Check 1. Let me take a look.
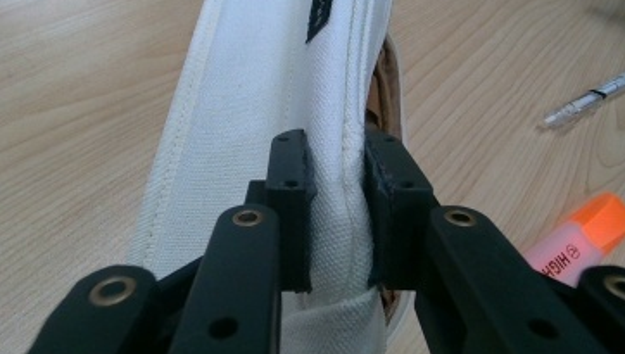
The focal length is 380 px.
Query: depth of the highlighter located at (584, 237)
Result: Its depth is about 7.7 inches.
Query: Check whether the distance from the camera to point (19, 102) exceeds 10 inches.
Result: no
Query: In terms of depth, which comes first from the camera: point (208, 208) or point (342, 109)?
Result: Pretty sure it's point (342, 109).
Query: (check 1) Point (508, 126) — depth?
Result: I'd estimate 9.4 inches.
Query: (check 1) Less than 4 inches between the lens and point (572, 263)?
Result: no
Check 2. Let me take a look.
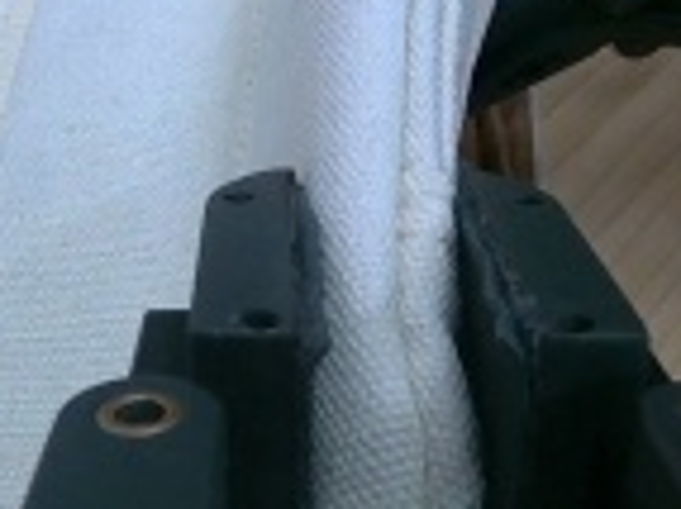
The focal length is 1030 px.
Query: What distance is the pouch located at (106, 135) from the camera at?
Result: The pouch located at (106, 135) sits about 7.7 inches away.
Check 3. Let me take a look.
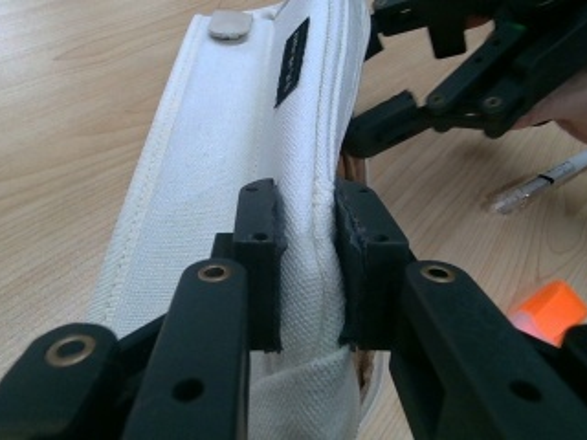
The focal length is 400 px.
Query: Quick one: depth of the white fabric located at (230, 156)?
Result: 7.8 inches or so.
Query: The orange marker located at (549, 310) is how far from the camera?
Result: About 8.3 inches from the camera.
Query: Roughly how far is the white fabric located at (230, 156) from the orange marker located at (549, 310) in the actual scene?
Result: Somewhere around 7.2 inches.
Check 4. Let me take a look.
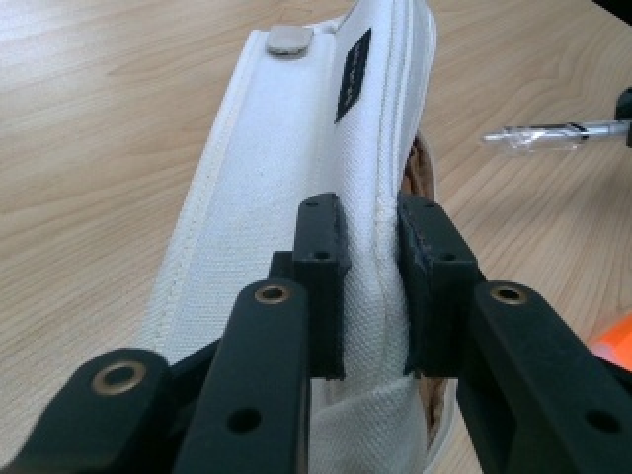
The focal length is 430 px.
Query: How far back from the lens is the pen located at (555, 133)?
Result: Somewhere near 8.4 inches.
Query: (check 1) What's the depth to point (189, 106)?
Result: Point (189, 106) sits about 7.5 inches away.
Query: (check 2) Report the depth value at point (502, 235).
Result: About 3.9 inches from the camera.
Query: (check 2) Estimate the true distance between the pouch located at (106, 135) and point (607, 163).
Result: Close to 4.7 inches.
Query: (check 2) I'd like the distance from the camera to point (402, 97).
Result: 4.6 inches or so.
